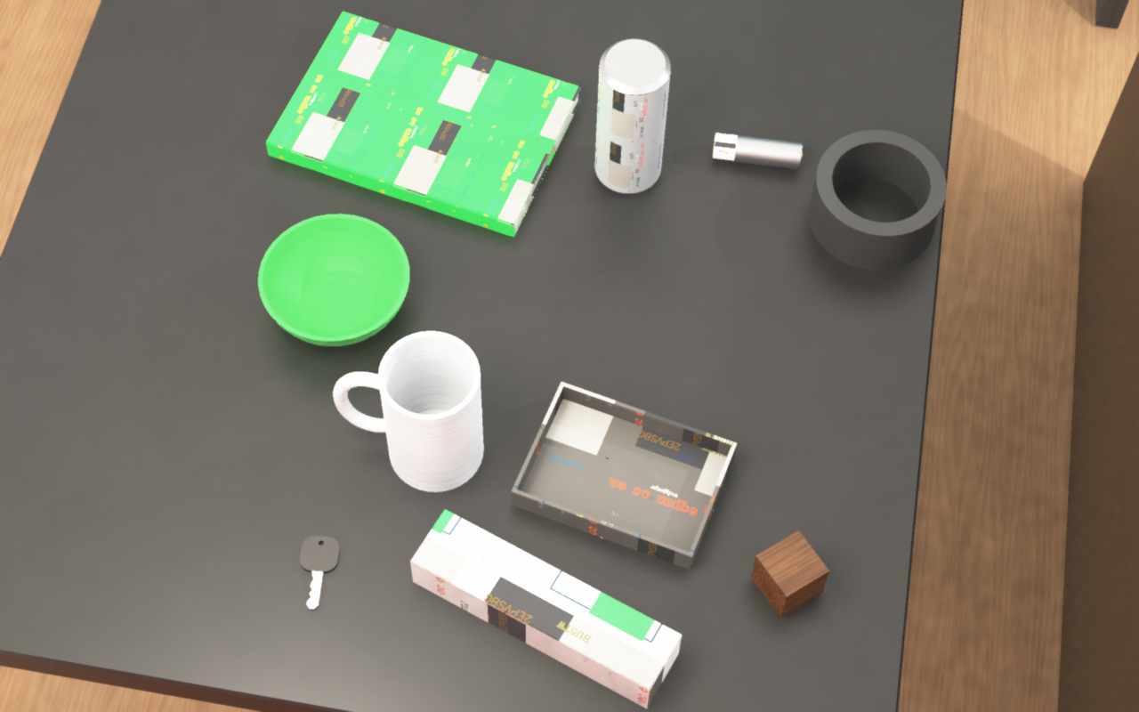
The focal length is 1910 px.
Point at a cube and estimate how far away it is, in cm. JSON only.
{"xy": [789, 573], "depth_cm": 131.7}
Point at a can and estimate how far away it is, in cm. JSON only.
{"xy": [631, 115], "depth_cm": 142.9}
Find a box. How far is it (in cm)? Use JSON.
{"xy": [545, 608], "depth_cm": 130.0}
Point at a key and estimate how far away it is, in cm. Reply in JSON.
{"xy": [319, 562], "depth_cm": 135.1}
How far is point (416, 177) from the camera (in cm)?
150.5
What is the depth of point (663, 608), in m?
1.34
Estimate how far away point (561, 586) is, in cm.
130.9
